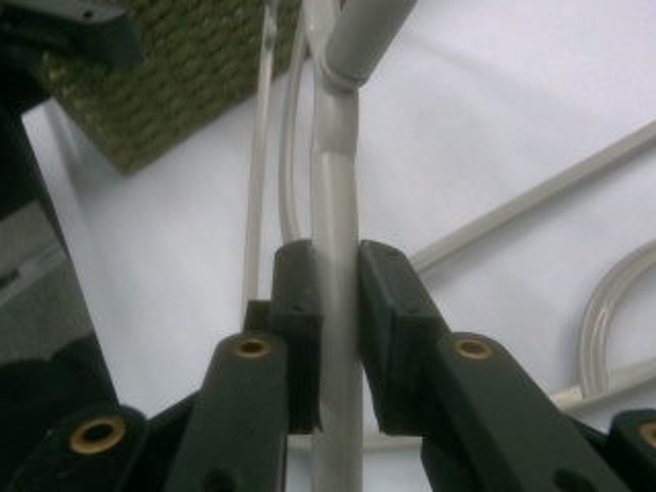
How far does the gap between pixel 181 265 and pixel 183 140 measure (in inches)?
5.10

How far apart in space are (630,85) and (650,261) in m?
0.125

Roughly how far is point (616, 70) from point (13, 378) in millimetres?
444

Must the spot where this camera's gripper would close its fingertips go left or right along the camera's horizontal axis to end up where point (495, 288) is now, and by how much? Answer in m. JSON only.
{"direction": "right", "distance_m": 0.081}

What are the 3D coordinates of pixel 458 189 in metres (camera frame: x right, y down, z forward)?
(0.074, -0.032, 0.263)

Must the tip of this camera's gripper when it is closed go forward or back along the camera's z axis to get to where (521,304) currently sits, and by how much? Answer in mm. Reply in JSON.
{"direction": "forward", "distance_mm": 103}

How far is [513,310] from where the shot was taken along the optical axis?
0.706 ft

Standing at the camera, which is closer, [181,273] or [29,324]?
[181,273]

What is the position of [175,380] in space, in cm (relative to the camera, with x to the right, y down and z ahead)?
(-8.4, 7.4, 23.8)

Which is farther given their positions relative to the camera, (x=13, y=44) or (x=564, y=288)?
(x=564, y=288)

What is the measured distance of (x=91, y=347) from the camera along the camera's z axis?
11.42 inches

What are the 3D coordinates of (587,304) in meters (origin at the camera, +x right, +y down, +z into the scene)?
(0.116, 0.026, 0.209)

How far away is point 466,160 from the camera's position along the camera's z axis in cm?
27.4

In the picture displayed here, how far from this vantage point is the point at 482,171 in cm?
26.7

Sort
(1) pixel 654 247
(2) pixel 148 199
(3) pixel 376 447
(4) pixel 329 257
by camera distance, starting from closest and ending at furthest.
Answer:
(4) pixel 329 257
(3) pixel 376 447
(1) pixel 654 247
(2) pixel 148 199

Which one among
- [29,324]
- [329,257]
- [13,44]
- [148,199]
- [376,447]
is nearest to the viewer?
[329,257]

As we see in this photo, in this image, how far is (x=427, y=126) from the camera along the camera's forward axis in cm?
29.9

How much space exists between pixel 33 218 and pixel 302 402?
5.105 ft

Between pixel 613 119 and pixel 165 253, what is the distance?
0.284 metres

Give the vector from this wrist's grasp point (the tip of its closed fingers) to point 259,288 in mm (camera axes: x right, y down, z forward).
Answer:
(-41, 18, 147)

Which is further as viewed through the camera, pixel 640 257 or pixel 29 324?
pixel 29 324

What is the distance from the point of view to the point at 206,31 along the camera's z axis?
32.2 centimetres

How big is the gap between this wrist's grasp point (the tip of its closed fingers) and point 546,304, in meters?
0.143

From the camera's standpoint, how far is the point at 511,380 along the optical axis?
63mm

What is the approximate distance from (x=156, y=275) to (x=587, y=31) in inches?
13.01

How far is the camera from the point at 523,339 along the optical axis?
0.206 meters

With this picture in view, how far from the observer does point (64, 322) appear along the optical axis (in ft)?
3.444
